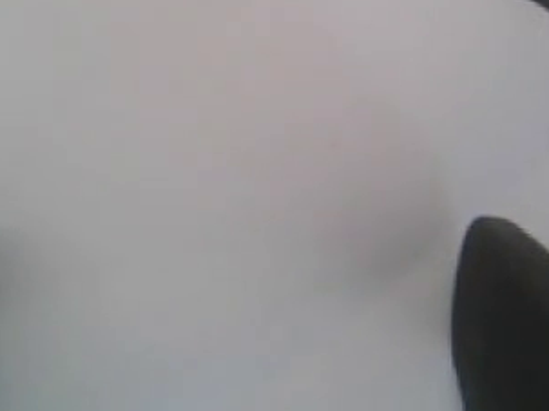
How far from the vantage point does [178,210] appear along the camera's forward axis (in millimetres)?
133

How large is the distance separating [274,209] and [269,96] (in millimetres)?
17

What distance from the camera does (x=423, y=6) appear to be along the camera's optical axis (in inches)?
5.37

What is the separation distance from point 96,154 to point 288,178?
0.095 ft

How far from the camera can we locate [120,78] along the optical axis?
13.2cm

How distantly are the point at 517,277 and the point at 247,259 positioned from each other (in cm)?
4.3

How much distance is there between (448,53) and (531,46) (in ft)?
0.04

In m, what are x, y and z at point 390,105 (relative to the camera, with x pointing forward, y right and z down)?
(0.136, 0.018, -0.015)

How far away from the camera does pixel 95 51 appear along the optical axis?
132 millimetres

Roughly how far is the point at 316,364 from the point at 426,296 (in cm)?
1.9

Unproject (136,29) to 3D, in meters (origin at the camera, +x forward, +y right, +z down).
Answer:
(0.132, -0.021, -0.026)

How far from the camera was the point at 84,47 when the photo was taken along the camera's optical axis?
0.432 ft

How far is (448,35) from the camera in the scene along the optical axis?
13.7cm

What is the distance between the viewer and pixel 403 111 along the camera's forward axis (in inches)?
5.34

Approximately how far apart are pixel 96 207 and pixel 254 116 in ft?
0.09

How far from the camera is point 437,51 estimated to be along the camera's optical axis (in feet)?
0.45

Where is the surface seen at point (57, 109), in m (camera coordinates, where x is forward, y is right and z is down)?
(0.131, -0.032, -0.014)

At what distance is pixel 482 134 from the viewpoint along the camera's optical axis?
0.449 feet
